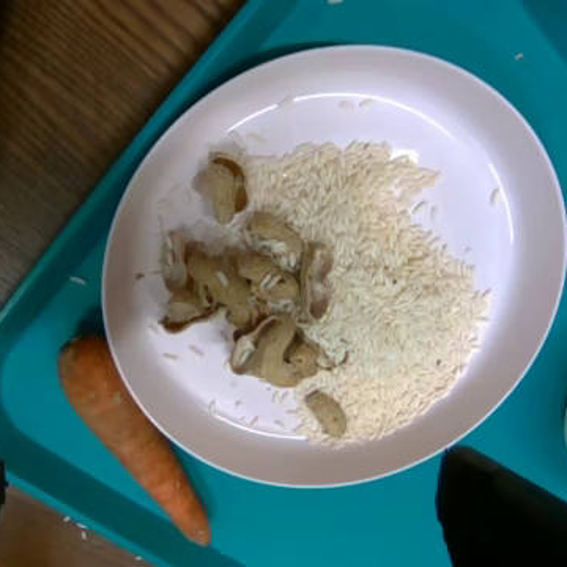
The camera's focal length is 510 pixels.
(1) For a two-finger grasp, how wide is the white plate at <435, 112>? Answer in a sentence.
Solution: The estimated width of the white plate at <435, 112> is 18.3 centimetres.
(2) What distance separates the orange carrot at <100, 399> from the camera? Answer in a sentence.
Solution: Looking through the camera, the orange carrot at <100, 399> is about 20.3 centimetres away.
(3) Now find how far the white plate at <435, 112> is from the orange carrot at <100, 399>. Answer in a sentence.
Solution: The direct distance between the orange carrot at <100, 399> and the white plate at <435, 112> works out to 17.1 centimetres.
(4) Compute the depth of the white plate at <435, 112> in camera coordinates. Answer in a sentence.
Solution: The white plate at <435, 112> has a depth from the camera of 19.4 centimetres.
